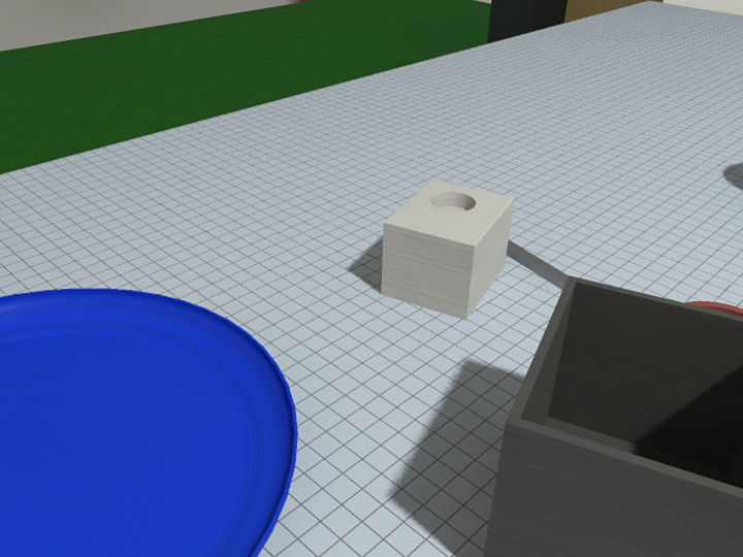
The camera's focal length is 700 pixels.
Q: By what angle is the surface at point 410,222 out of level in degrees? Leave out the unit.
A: 1
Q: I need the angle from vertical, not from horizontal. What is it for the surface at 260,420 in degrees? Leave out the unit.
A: 70
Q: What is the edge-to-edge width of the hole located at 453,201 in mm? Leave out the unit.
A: 27
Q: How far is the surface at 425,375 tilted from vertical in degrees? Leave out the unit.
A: 90
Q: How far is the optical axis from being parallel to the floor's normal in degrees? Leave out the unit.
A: 58
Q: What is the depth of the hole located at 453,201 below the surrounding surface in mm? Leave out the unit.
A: 10
